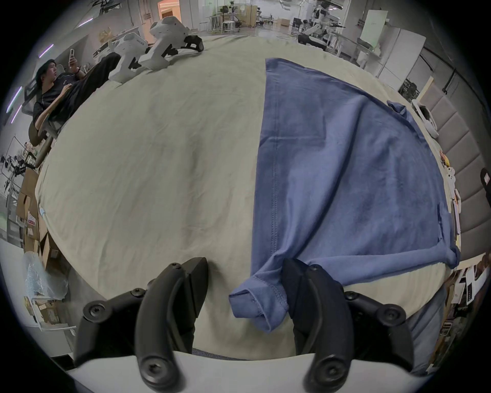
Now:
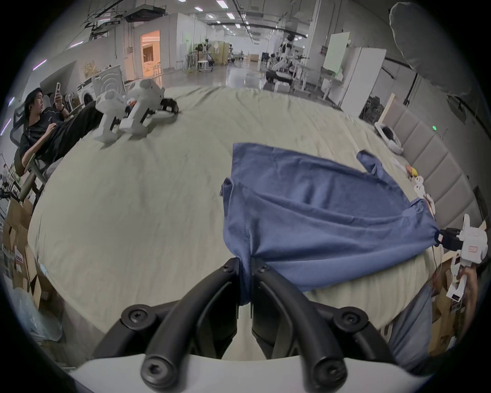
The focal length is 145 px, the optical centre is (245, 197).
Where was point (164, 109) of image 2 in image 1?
[188, 46]
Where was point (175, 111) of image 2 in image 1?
[199, 48]
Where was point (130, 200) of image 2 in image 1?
[139, 112]
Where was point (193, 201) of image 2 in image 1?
[212, 105]
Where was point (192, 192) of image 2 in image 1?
[213, 97]
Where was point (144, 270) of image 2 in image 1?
[135, 178]
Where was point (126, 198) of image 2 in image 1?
[136, 112]
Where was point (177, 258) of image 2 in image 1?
[179, 160]
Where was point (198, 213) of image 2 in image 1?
[216, 114]
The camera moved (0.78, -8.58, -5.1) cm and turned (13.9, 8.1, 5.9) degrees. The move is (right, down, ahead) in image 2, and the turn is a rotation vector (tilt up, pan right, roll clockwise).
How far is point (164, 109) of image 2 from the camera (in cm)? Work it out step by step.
Match in image 1: (188, 46)
Lens distortion: too large to triangulate
Depth ≈ 41.5 cm
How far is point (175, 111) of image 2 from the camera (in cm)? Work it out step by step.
Match in image 1: (199, 48)
Lens distortion: too large to triangulate
Depth ≈ 43.7 cm
